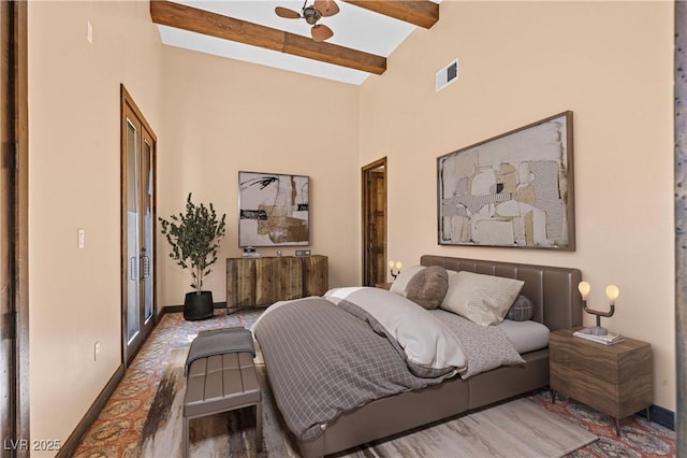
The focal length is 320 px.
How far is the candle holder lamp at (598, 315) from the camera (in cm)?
205.9
